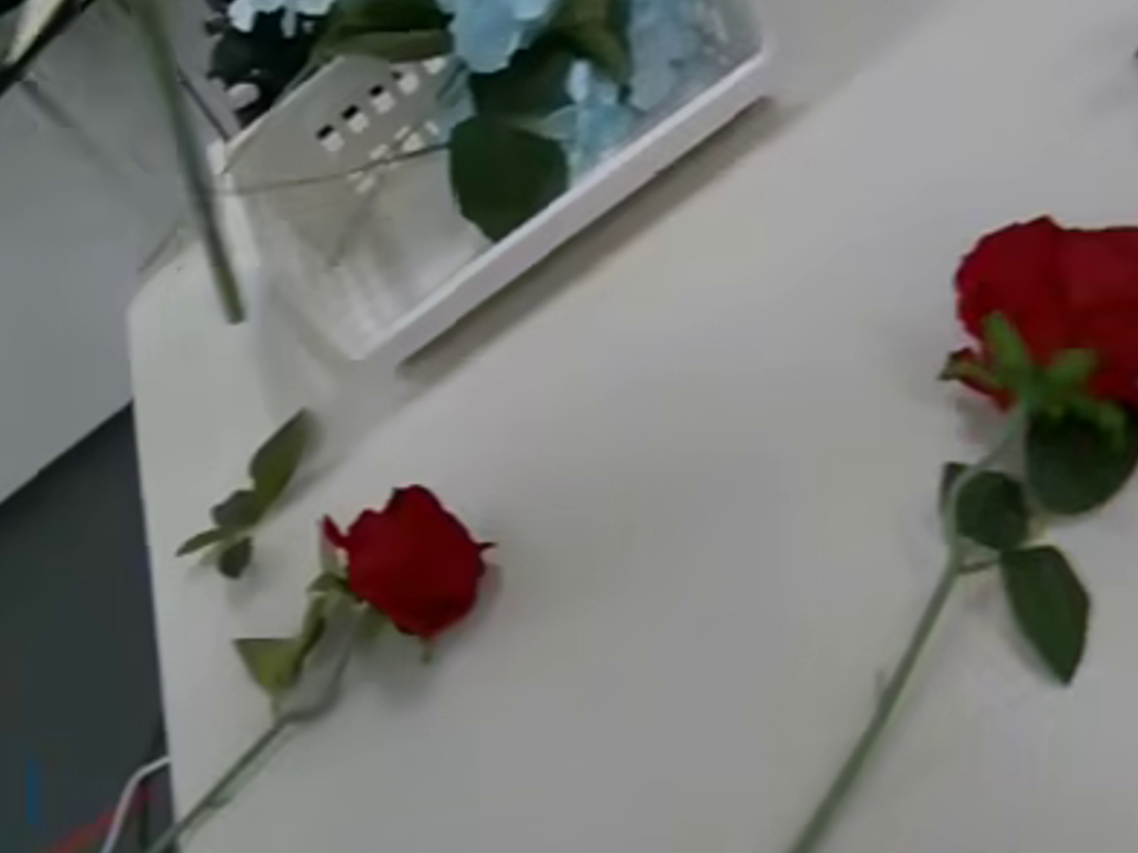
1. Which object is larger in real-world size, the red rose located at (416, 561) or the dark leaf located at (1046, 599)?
The red rose
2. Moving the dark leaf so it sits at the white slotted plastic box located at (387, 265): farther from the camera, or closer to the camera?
Farther
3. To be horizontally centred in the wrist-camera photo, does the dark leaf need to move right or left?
Left
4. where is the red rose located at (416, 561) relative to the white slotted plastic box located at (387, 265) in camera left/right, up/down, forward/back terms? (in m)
Right 0.040 metres, down 0.219 metres, back 0.290 metres
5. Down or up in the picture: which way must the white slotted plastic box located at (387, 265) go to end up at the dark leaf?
Down
